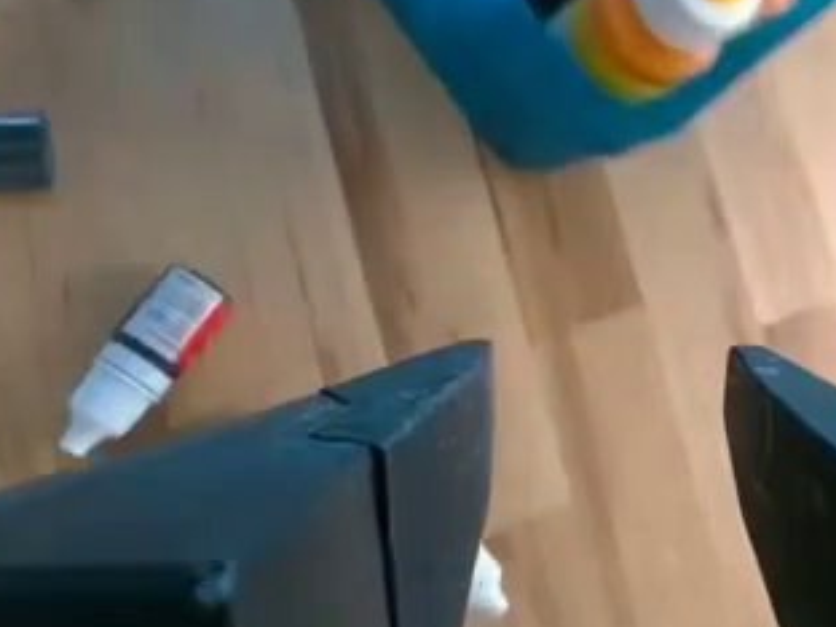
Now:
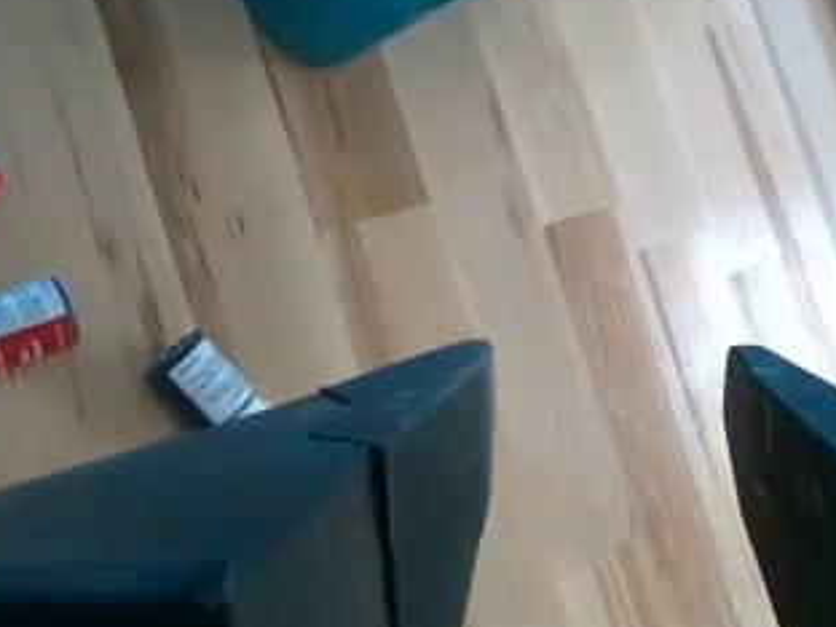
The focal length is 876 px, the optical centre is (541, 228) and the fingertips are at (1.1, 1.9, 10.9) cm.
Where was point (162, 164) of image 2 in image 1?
[380, 278]
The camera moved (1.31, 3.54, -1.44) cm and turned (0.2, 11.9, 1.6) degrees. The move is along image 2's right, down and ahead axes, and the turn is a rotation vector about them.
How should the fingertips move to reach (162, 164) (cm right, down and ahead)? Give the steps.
Same point in image 1: (380, 278)
Lens distortion: small
Corrected for the turn = (380, 278) rotated by (-0.2, -11.9, -1.6) degrees = (183, 292)
Parallax in y = 292 - 164 = 128 px
Pixels from centre = 292 - 228 = 64 px
Depth = (focal length * move down - pixels from centre * move ahead) / parallax = (876 * 3.54 - 64 * (-1.44)) / 128 = (3101.04 - (-92.16)) / 128 = 3193.2 / 128 = 24.9 cm
Right of the camera = (x - centre x) * depth / focal length = (162 - 541) * 24.9 / 876 = -10.8 cm
Down from the camera = (y - centre y) * depth / focal length = (164 - 228) * 24.9 / 876 = -1.8 cm
Offset = (right, down, depth) - fingertips = (-10.8, -1.8, 24.9) - (1.1, 1.9, 10.9) = (-11.9, -3.7, 14.0) cm
Would closing now pinch that exact spot? no
